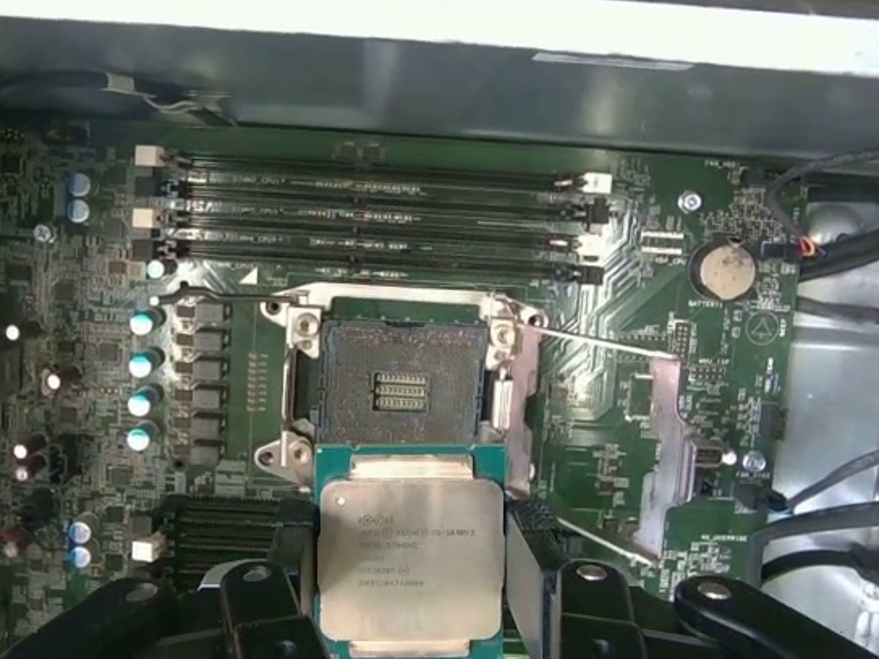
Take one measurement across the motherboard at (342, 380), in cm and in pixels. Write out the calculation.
Physical size ≈ 28.8 cm
Opposite edges: (4, 380), (784, 380)
Apparent size = 784 - 4 = 780 px
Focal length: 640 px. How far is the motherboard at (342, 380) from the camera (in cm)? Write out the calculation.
Depth = focal length × physical size / apparent size = 640 × 28.8 / 780 = 23.6 cm
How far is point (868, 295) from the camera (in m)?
0.25
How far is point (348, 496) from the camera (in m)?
0.14
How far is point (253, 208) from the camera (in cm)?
22.9
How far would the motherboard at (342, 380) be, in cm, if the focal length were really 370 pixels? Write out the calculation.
Depth = focal length × physical size / apparent size = 370 × 28.8 / 780 = 13.7 cm
